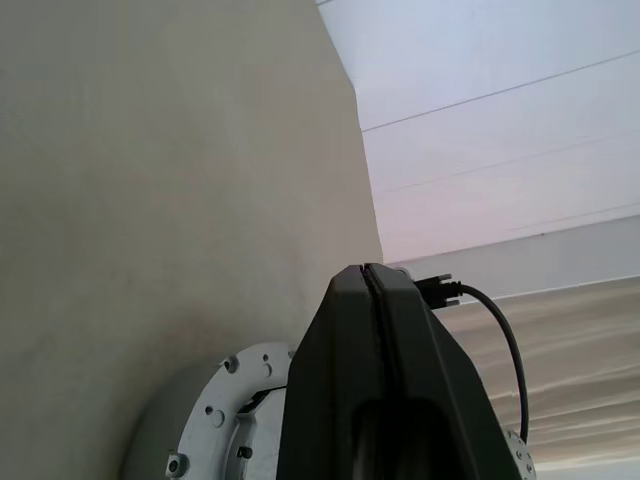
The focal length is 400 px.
pixel [563, 161] depth - 83.2 centimeters
farther from lens, pixel [159, 208] or pixel [69, 330] - Pixel [159, 208]
camera range to pixel [123, 361] - 12.3 centimeters
pixel [180, 222] distance from viewpoint - 16.1 centimeters
depth of pixel [488, 29] - 61.9 centimeters
pixel [159, 208] to pixel [180, 222] straight line - 1.3 centimeters
